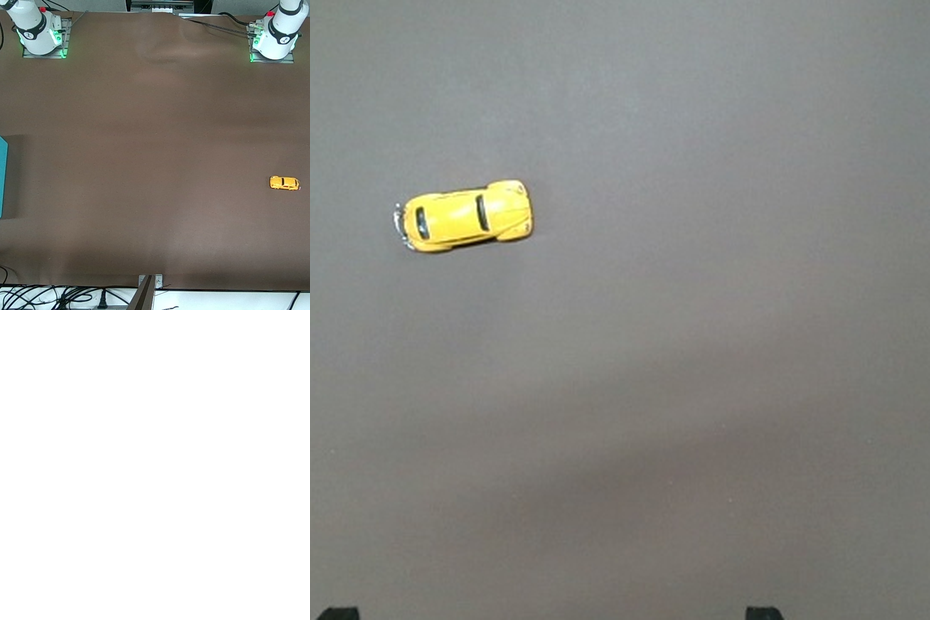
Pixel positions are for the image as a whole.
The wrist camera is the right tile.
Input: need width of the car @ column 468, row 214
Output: about 45mm
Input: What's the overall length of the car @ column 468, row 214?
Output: about 117mm
